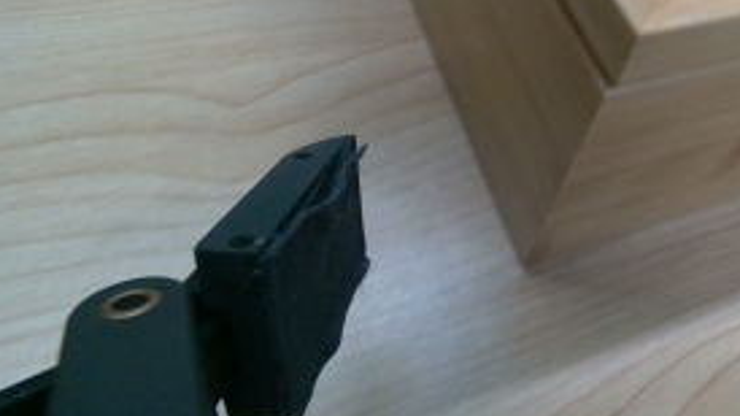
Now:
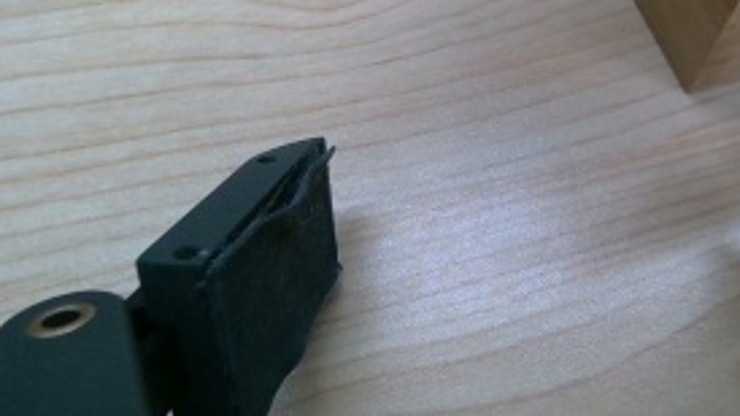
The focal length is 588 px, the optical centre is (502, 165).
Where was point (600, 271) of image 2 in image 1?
[453, 399]
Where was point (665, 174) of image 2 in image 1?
[505, 315]
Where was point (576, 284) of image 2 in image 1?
[435, 412]
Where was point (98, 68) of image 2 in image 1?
[30, 242]
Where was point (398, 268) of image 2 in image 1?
hidden
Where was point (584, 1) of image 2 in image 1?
[448, 168]
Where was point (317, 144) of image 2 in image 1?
on the gripper
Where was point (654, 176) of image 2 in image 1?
[497, 318]
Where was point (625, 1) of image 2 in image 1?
[480, 167]
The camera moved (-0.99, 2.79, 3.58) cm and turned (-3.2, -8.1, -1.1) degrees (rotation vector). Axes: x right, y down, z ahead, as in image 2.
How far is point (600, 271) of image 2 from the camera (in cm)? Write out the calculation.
Same point in image 1: (453, 399)
Lens distortion: small
Corrected for the turn = (453, 399) rotated by (3.2, 8.1, 1.1) degrees = (532, 361)
Disparity in y = 361 - 271 = 90 px
Pixels from centre = 361 - 165 = 196 px
Depth = (focal length * move down - pixels from centre * move ahead) / disparity = (588 * 2.79 - 196 * 3.58) / 90 = (1640.52 - 701.68) / 90 = 938.84 / 90 = 10.4 cm
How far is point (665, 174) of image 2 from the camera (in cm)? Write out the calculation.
Same point in image 1: (505, 315)
Lens distortion: small
Corrected for the turn = (505, 315) rotated by (3.2, 8.1, 1.1) degrees = (586, 283)
Disparity in y = 283 - 174 = 109 px
Pixels from centre = 283 - 165 = 118 px
Depth = (focal length * move down - pixels from centre * move ahead) / disparity = (588 * 2.79 - 118 * 3.58) / 109 = (1640.52 - 422.44) / 109 = 1218.08 / 109 = 11.2 cm
